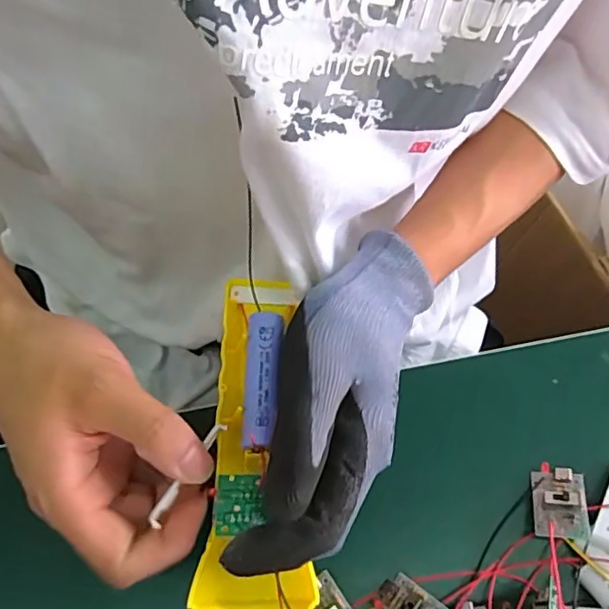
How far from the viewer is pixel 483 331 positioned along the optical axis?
0.463 m

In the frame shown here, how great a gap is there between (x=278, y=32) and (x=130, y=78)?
4.04 inches

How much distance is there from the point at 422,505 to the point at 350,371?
0.107 m

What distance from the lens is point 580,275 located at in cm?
68.2

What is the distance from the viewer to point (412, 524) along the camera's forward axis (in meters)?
0.294

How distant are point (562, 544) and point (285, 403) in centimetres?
17.0

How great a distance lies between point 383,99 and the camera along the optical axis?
0.716 feet

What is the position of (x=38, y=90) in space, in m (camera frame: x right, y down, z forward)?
(-0.121, -0.098, 0.276)

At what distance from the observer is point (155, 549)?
0.772ft

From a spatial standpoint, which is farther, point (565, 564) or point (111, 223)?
point (111, 223)

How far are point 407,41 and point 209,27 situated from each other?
7.3 centimetres

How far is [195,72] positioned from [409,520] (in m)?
0.238

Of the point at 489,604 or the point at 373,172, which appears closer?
the point at 373,172

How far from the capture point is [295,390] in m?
0.235

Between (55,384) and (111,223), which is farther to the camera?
(111,223)

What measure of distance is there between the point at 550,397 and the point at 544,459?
3.8 cm

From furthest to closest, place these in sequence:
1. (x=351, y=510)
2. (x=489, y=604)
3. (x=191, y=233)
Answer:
1. (x=191, y=233)
2. (x=489, y=604)
3. (x=351, y=510)

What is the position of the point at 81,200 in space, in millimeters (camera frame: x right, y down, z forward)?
(-129, -59, 345)

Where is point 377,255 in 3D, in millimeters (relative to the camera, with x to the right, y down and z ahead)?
(36, -23, 280)

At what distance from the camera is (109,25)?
230mm

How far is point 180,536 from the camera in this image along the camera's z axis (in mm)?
239

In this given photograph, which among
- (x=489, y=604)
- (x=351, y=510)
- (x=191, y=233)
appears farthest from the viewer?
(x=191, y=233)

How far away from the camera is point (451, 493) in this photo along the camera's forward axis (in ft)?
0.987
